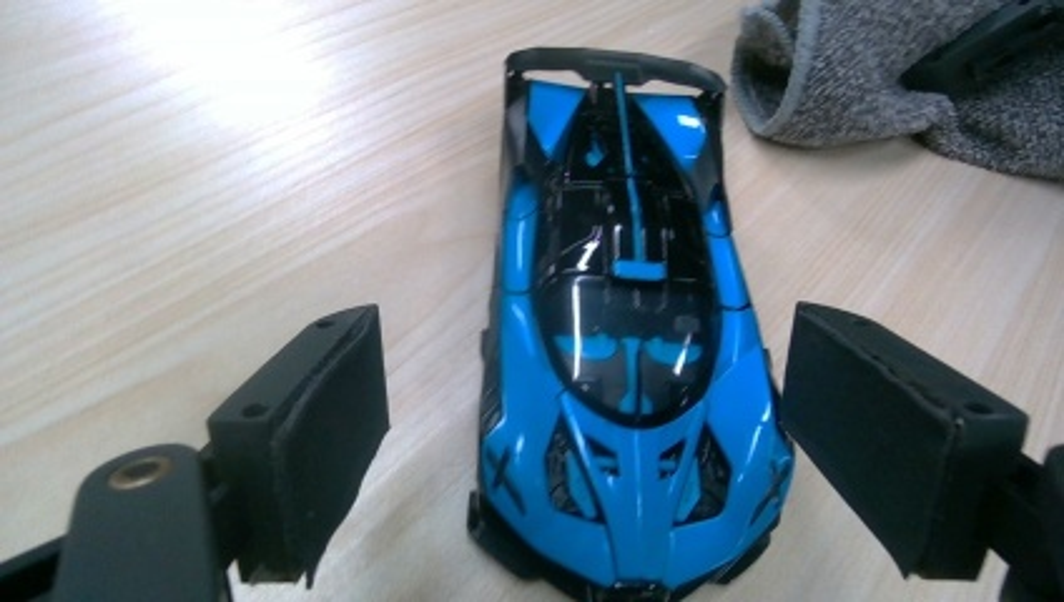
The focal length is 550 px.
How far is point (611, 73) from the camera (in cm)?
16.4
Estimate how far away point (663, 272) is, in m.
0.128
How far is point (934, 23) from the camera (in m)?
0.196
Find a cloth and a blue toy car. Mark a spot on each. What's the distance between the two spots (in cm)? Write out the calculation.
Cloth: at (826, 51), depth ≈ 18.5 cm
Blue toy car: at (636, 457), depth ≈ 10.9 cm
Difference across the image ≈ 14.2 cm
Depth difference = 18.5 - 10.9 = 7.6 cm
Straight-line distance = √(difference across the image² + depth difference²) = √(14.2² + 7.6²) = 16.1 cm
